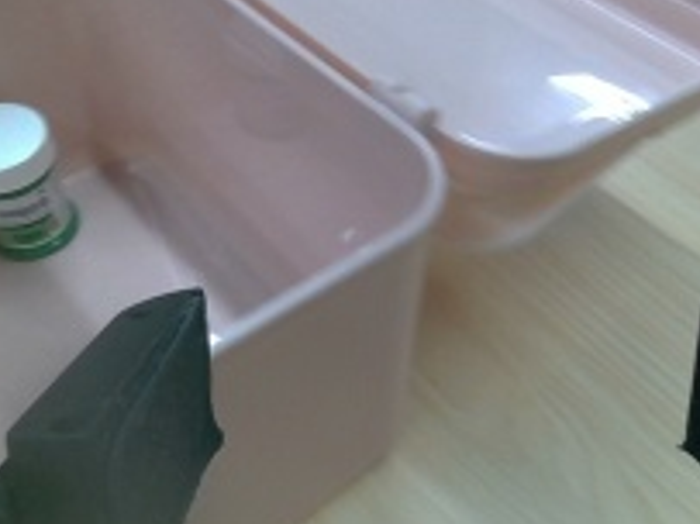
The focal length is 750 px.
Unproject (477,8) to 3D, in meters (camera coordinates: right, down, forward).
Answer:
(0.052, -0.103, 0.308)

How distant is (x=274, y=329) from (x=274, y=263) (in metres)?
0.16

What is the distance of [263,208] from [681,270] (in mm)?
183

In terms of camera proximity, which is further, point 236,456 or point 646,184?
point 646,184

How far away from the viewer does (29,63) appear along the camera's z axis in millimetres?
323

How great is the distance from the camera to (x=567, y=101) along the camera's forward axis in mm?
269

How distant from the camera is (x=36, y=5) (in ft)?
1.02

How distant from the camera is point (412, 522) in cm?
25.3

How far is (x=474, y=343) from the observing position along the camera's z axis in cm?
30.0

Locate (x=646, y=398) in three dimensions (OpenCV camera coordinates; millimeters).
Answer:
(114, 52, 281)

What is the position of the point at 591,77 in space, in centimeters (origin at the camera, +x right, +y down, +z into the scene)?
(9.0, -6.9, 27.8)

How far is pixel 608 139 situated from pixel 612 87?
5.9cm

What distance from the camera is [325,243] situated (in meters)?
0.28

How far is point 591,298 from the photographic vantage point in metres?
0.31

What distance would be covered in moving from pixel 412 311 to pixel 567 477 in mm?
105

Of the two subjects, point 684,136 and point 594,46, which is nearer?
point 594,46

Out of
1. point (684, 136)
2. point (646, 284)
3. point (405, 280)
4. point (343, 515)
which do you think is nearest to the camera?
point (405, 280)

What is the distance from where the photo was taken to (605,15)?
0.30m

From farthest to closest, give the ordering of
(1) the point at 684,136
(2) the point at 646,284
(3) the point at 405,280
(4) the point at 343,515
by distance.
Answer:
(1) the point at 684,136 > (2) the point at 646,284 > (4) the point at 343,515 > (3) the point at 405,280

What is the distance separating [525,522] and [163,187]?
219mm

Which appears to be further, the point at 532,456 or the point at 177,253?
the point at 177,253

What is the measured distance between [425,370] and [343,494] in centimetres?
6.0

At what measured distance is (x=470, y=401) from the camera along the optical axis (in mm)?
283
